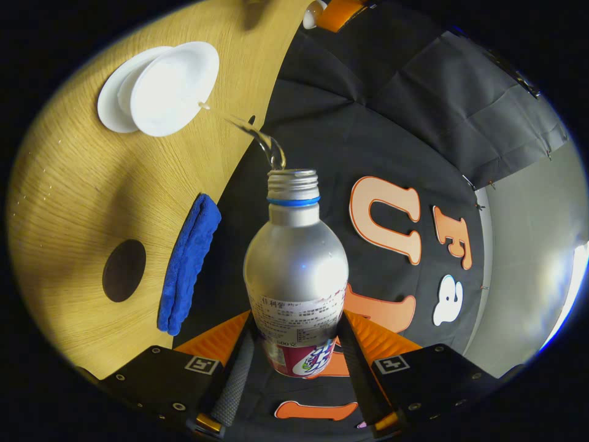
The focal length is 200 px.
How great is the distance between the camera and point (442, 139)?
68.5cm

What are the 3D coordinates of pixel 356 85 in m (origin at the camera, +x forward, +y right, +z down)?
(0.555, 0.234, -0.592)

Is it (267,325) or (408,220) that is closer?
(267,325)

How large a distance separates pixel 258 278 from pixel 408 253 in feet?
1.827

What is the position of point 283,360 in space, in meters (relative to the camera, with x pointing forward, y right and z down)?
(0.100, -0.008, 0.104)

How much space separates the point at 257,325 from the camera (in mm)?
103

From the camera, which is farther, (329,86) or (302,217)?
(329,86)

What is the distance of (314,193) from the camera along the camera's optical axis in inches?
3.38

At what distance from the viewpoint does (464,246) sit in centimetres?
62.1

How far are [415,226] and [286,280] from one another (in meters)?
0.611

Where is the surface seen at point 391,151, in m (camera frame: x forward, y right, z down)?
(0.599, 0.343, -0.281)

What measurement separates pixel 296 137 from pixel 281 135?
0.155ft

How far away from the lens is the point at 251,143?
1.782ft

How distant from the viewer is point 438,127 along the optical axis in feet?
2.099

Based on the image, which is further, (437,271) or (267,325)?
(437,271)

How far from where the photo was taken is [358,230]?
49.1cm

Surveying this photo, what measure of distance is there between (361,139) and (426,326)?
72.1 cm

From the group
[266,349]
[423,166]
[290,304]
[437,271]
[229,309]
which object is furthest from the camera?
[423,166]

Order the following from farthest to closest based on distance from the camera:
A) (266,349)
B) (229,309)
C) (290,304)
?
1. (229,309)
2. (266,349)
3. (290,304)

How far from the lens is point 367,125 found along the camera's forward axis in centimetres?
58.6

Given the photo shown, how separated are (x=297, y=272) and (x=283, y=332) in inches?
1.71

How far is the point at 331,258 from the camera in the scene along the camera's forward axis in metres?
0.085

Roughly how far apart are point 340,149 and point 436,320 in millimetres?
720
